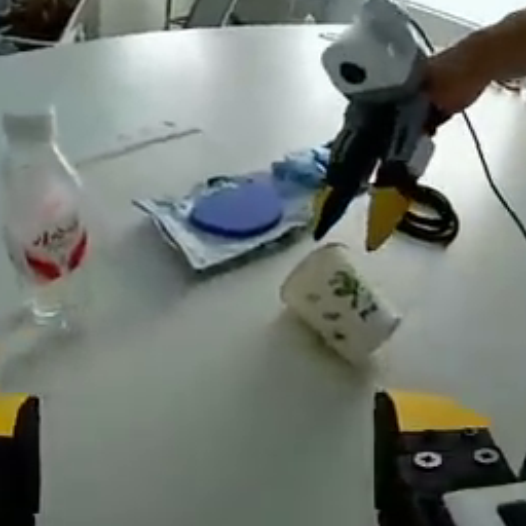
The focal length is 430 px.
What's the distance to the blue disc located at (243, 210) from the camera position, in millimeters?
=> Approximately 466 millimeters.
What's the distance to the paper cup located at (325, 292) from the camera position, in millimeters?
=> Approximately 315 millimeters.
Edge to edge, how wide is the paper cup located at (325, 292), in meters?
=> I'd put it at 0.055 meters.
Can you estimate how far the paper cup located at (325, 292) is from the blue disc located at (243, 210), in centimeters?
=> ~17.0 centimeters
